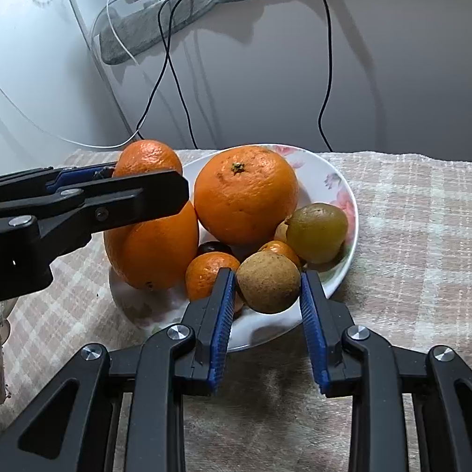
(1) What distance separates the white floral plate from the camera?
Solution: 161 millimeters
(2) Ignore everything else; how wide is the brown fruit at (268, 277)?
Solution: 25 millimeters
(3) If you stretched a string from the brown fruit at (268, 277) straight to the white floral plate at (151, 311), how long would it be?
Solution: 95 millimeters
